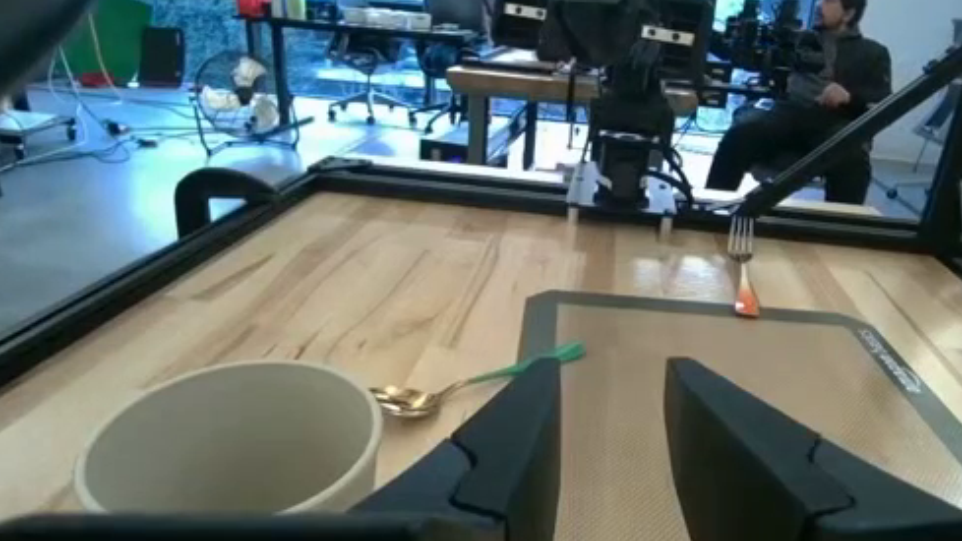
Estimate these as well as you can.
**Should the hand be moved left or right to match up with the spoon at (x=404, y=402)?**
It's left for the spoon at (x=404, y=402).

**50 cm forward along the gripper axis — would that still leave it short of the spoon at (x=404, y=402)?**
No.

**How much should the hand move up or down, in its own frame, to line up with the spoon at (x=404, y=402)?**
You'd move 15.0 cm down.

